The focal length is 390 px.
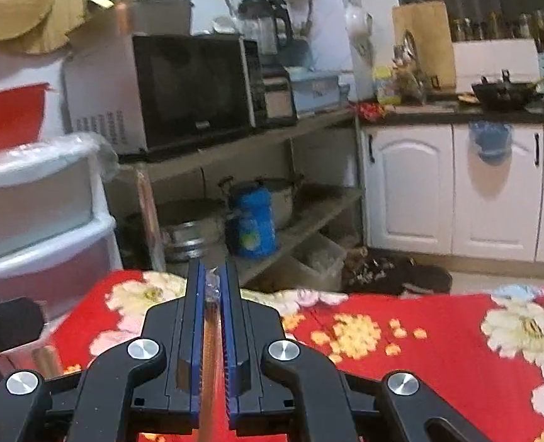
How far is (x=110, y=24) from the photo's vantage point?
0.722 metres

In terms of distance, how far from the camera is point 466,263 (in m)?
1.596

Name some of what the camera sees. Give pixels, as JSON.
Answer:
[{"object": "chopstick", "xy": [204, 401]}]

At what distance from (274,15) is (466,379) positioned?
1.150m

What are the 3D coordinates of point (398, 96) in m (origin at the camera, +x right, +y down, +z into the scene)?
(0.677, -0.625, 1.874)

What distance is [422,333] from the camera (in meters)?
0.456

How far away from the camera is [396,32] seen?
184.7cm

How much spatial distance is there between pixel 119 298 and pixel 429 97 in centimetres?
181.3

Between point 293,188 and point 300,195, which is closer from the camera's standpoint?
point 293,188

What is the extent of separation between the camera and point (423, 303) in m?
0.513

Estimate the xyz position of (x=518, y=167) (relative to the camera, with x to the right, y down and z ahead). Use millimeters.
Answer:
(1004, -178, 1319)

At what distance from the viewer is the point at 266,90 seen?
43.71 inches

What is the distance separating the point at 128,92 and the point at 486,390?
0.804 m

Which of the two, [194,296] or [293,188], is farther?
[293,188]

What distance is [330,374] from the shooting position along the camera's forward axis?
0.252 ft

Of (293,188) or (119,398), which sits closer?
(119,398)

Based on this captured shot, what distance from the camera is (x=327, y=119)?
4.533ft

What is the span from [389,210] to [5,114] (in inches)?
61.03
